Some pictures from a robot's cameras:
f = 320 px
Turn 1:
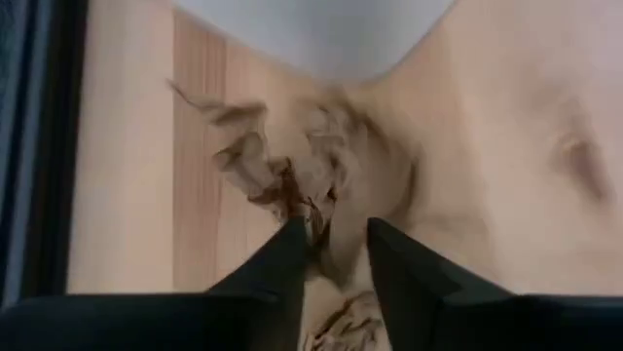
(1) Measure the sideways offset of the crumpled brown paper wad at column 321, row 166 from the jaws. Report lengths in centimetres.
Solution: Left by 0.7 cm.
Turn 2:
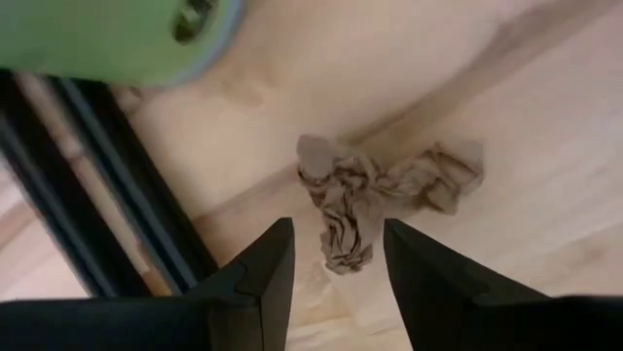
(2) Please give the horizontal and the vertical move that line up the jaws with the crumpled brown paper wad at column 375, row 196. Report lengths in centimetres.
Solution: Right by 1.7 cm, up by 0.0 cm.
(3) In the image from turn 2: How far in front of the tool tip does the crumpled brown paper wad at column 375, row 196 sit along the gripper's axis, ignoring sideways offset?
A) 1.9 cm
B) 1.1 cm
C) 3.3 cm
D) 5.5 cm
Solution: C
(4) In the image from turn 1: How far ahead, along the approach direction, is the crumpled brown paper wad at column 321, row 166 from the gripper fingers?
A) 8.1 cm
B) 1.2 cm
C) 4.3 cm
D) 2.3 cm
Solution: D
